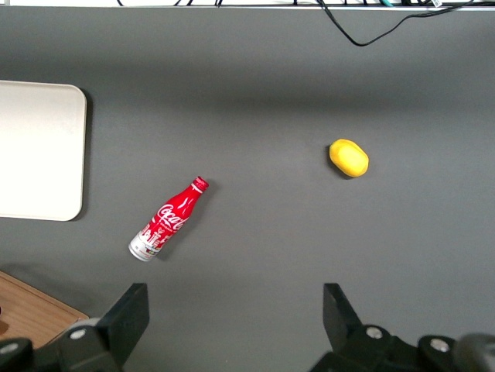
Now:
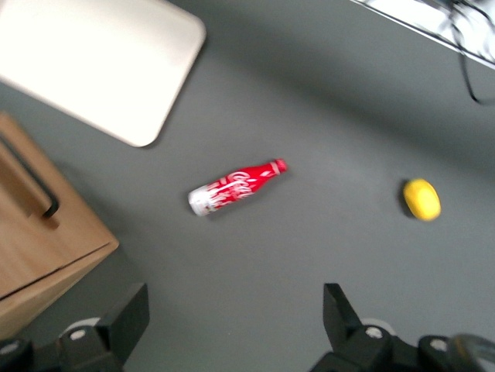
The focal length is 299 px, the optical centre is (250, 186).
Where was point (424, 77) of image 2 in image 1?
[300, 45]
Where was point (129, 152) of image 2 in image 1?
[64, 228]
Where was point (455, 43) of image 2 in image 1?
[316, 1]
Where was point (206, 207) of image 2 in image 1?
[147, 250]
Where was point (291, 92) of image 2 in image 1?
[185, 111]
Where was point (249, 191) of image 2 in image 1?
[180, 220]
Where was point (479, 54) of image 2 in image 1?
[343, 2]
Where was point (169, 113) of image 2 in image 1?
[84, 178]
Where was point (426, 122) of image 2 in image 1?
[322, 84]
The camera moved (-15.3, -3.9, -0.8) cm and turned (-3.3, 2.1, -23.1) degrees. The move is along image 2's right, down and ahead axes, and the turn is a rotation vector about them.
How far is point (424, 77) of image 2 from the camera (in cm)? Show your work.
Same point in image 1: (300, 45)
Lens distortion: small
Without the rotation = (300, 45) rotated by (3.3, -2.1, 23.1) degrees = (346, 55)
Parallax in x = 346 - 424 = -78 px
Pixels from centre = 346 - 250 = 96 px
Depth = (focal length * move right - pixels from centre * move ahead) / parallax = (299 * (-15.3) - 96 * (-0.8)) / (-78) = (-4574.7 - (-76.8)) / (-78) = -4497.9 / (-78) = 57.7 cm
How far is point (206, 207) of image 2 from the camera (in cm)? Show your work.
Same point in image 1: (147, 250)
Lens distortion: small
Without the rotation = (147, 250) rotated by (3.3, -2.1, 23.1) degrees = (122, 186)
Parallax in x = 122 - 206 = -84 px
Pixels from centre = 122 - 250 = -128 px
Depth = (focal length * move right - pixels from centre * move ahead) / parallax = (299 * (-15.3) - (-128) * (-0.8)) / (-84) = (-4574.7 - 102.4) / (-84) = -4677.1 / (-84) = 55.7 cm
